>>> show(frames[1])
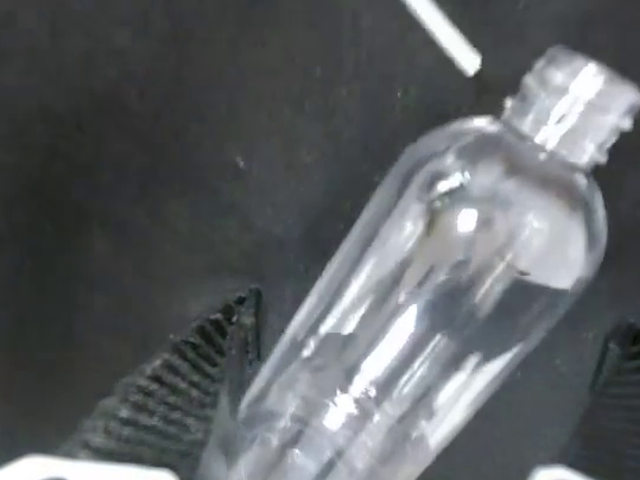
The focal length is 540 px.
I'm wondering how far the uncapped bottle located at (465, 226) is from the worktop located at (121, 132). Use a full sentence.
The real-world distance between the worktop located at (121, 132) and the uncapped bottle located at (465, 226) is approximately 83 mm.
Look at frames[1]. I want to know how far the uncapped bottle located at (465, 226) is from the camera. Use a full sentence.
Measured from the camera, the uncapped bottle located at (465, 226) is 123 mm away.
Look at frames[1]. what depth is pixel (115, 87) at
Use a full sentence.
The distance between the camera and pixel (115, 87) comes out to 122 mm.
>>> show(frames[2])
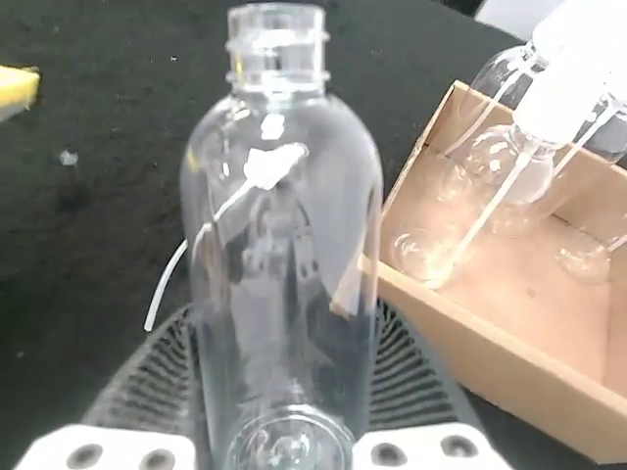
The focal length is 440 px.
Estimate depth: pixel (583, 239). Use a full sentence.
Seen from the camera, pixel (583, 239) lies at a depth of 262 mm.
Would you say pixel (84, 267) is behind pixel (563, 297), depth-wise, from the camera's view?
no
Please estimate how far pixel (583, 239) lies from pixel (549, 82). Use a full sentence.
The distance separating pixel (583, 239) and pixel (549, 82) is roughly 150 mm.
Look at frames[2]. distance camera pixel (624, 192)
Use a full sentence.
The camera sees pixel (624, 192) at a depth of 238 mm.
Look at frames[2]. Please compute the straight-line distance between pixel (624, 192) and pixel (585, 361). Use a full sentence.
The 3D distance between pixel (624, 192) and pixel (585, 361) comes to 92 mm.
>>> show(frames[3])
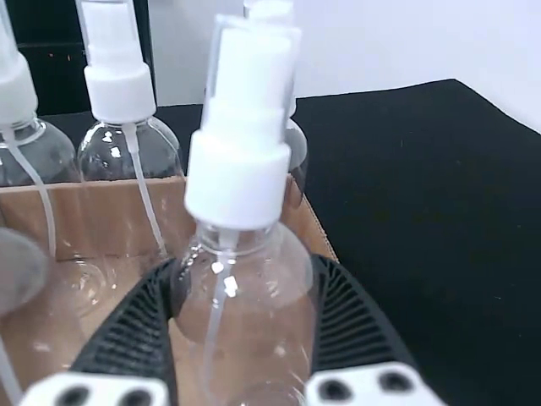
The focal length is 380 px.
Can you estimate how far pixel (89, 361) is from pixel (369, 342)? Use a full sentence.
Taking depth into account, pixel (369, 342) and pixel (89, 361) are 62 mm apart.
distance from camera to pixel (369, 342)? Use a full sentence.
Looking through the camera, pixel (369, 342) is about 89 mm away.
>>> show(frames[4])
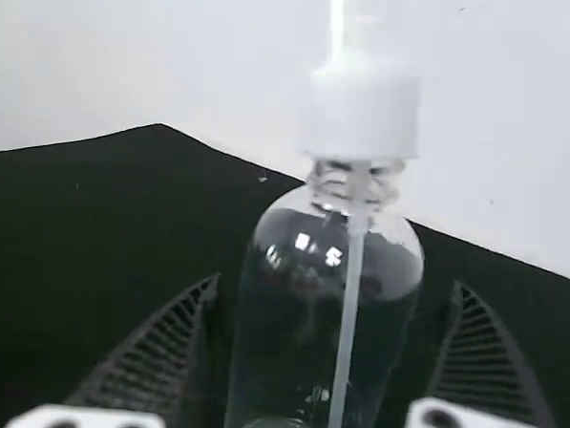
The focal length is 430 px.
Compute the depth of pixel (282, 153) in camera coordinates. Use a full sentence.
The picture puts pixel (282, 153) at a depth of 425 mm.
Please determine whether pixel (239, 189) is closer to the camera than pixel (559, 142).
no
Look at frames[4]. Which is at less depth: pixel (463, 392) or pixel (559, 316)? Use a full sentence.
Of pixel (463, 392) and pixel (559, 316), the one in front from the camera's view is pixel (463, 392).
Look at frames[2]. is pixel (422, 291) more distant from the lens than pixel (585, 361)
no
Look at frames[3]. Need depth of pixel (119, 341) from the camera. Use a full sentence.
Looking through the camera, pixel (119, 341) is about 90 mm away.
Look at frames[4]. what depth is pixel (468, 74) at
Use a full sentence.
In camera coordinates, pixel (468, 74) has a depth of 319 mm.
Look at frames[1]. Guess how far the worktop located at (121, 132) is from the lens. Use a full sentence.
The worktop located at (121, 132) appears at a camera distance of 126 mm.
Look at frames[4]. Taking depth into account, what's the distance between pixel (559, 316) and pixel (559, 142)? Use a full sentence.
The Euclidean distance from pixel (559, 316) to pixel (559, 142) measures 118 mm.
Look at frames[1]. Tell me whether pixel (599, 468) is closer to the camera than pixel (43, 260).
yes
